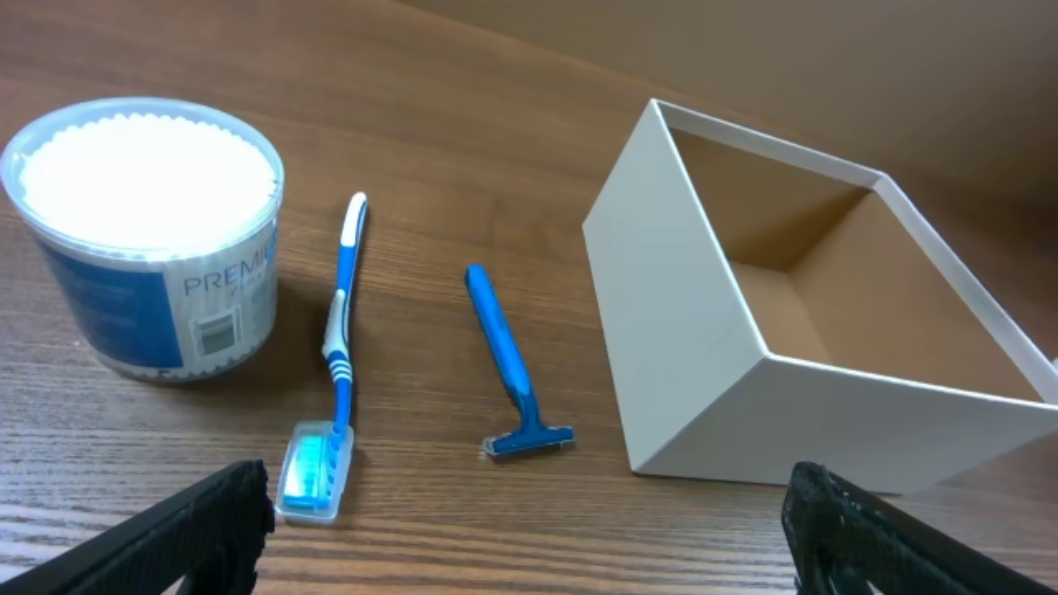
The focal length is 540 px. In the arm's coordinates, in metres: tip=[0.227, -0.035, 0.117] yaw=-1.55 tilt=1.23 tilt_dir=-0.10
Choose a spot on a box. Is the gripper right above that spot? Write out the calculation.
Box: pixel (814, 344)
Going straight down, the gripper lands: below the image
Gap right in the image ≈ 0.265 m
Gap up in the image ≈ 0.200 m
Image right, in the arm's axes = (cos(yaw), sin(yaw)) = (cos(-1.55), sin(-1.55)) = (0.021, -1.000)
Image up, in the arm's axes = (-sin(yaw), cos(yaw)) = (1.000, 0.021)
Move = gap right × image right + gap up × image up = 0.265 × (0.021, -1.000) + 0.200 × (1.000, 0.021) = (0.206, -0.261) m
Target = tip + move = (0.227, -0.035) + (0.206, -0.261) = (0.433, -0.296) m
Distance to move = √(0.206² + (-0.261)²) = 0.333 m
Lined up (within 0.02 m)? 0.333 ≥ 0.02, so no
